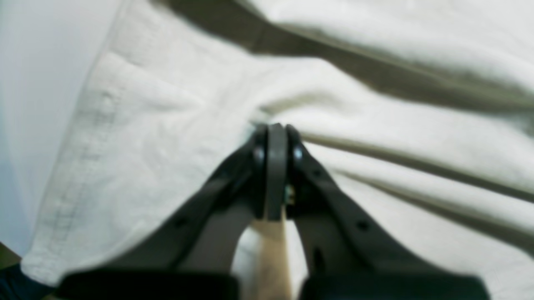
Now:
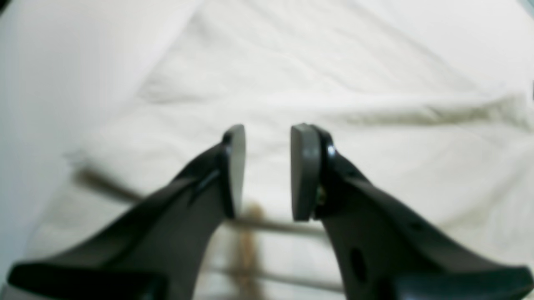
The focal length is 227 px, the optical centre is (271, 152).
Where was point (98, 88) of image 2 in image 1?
out of view
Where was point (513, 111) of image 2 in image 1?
out of view
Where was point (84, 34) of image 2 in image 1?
out of view
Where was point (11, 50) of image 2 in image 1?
out of view
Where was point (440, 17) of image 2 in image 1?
out of view
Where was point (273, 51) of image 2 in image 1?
out of view
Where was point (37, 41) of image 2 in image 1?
out of view
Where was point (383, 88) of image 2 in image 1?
out of view
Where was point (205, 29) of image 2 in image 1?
out of view
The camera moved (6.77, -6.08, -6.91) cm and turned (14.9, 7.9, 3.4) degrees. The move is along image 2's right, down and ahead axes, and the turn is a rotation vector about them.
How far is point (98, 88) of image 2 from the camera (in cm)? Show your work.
Same point in image 1: out of view, so can't triangulate
Depth ≈ 19.2 cm
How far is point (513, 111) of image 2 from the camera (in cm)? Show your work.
Same point in image 1: out of view, so can't triangulate
Depth ≈ 25.7 cm
